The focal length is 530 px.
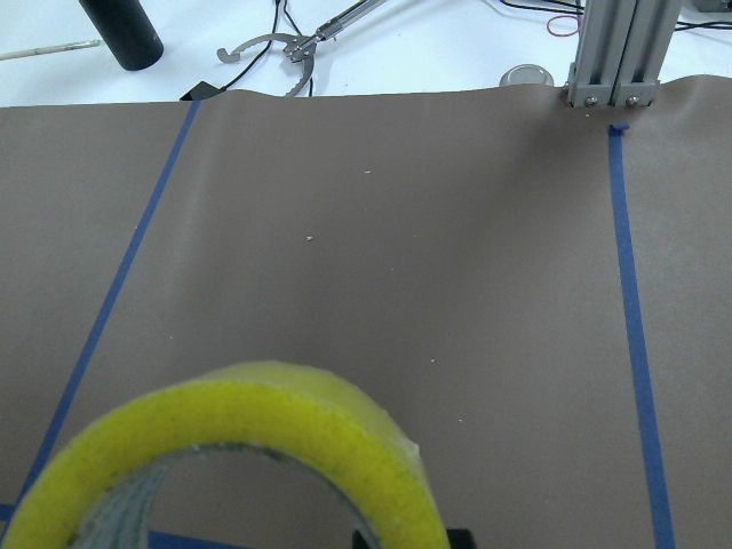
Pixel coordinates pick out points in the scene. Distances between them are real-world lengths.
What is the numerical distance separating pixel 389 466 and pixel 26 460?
375mm

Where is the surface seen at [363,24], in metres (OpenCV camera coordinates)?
(-0.004, -0.350, 0.744)

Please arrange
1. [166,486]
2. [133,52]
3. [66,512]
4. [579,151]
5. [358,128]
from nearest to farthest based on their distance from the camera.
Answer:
[66,512] < [166,486] < [579,151] < [358,128] < [133,52]

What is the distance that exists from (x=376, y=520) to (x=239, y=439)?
31mm

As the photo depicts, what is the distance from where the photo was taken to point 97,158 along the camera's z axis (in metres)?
0.531

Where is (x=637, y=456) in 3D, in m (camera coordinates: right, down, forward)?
(0.158, 0.107, 0.307)

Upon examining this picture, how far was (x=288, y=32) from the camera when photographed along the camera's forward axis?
76.5 cm

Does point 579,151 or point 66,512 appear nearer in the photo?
point 66,512

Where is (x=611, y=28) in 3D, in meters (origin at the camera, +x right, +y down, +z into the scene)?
(0.183, -0.183, 0.393)

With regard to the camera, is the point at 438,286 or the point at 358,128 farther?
the point at 358,128

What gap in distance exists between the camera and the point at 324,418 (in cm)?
10.6

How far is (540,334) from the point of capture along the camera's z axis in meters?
0.355

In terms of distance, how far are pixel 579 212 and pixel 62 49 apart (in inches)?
33.34

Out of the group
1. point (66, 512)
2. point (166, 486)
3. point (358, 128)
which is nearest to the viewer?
point (66, 512)

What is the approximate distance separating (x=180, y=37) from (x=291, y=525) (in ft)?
2.450

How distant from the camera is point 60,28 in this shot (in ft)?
2.894

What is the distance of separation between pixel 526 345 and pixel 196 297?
25.4cm

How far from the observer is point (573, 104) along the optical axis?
45.0cm

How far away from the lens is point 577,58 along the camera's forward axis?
42.3 centimetres

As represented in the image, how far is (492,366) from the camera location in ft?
1.148

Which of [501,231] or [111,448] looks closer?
[111,448]

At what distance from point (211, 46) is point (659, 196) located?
0.651 m

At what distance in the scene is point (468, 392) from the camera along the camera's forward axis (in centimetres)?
34.4
